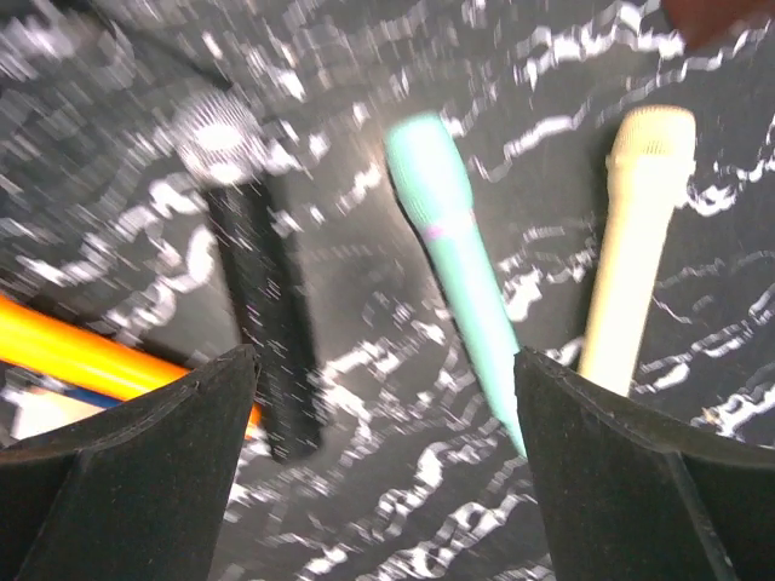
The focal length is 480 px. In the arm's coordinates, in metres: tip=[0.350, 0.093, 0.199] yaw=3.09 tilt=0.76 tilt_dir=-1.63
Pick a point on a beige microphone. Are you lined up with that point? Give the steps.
Beige microphone: at (649, 162)
Where the gripper would land if lowered straight down: (385, 297)
Error right in the image ~ 0.154 m
Error up in the image ~ 0.083 m
Image right, in the arm's axes = (cos(yaw), sin(yaw)) = (cos(3.09), sin(3.09)) = (-0.999, 0.052)
Image up, in the arm's axes = (-sin(yaw), cos(yaw)) = (-0.052, -0.999)
Move = error right * image right + error up * image up = 0.154 * (-0.999, 0.052) + 0.083 * (-0.052, -0.999) = (-0.158, -0.075) m
Goal = tip + move = (0.350, 0.093) + (-0.158, -0.075) = (0.192, 0.018) m
Distance to move = sqrt((-0.158)**2 + (-0.075)**2) = 0.175 m
Lined up (within 0.02 m)? 0.175 >= 0.02, so no
